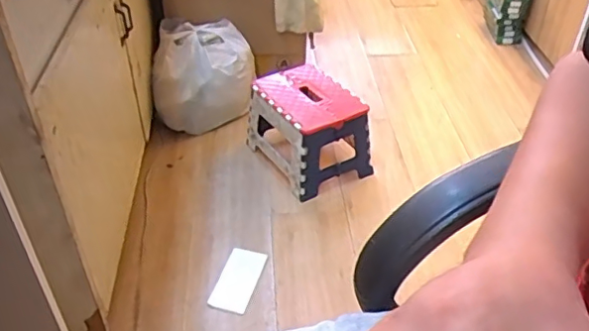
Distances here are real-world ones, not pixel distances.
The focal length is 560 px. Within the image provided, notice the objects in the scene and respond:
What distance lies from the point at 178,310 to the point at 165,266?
0.13 metres

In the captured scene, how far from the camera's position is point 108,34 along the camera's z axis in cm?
123.6

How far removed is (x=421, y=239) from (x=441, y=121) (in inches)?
51.14

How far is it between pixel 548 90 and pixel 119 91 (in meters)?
1.15

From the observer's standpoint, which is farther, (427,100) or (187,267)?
(427,100)

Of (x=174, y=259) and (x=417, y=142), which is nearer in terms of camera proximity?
(x=174, y=259)

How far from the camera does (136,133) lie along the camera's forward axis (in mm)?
1477

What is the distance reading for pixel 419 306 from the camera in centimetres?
21.8

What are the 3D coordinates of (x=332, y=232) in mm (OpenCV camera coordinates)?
(90, 158, 1331)

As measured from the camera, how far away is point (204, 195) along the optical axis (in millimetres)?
1473

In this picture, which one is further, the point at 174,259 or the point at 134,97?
the point at 134,97

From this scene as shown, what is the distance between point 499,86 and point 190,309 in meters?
1.25

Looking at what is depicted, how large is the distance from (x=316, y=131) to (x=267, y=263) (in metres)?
0.33

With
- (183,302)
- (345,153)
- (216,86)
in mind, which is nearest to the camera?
(183,302)

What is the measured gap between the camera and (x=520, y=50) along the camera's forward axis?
199.2cm

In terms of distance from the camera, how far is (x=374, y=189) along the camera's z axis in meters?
1.47

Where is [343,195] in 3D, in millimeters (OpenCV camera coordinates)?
(126, 77, 1442)

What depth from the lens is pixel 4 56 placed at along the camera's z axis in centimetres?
68.7

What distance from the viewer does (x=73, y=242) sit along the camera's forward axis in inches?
36.17

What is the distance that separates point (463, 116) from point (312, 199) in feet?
2.04

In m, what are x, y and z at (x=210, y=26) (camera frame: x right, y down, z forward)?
(-0.249, -0.415, 1.675)

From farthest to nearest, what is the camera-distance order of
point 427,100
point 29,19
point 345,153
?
point 427,100 → point 345,153 → point 29,19

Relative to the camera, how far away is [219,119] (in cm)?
167.8
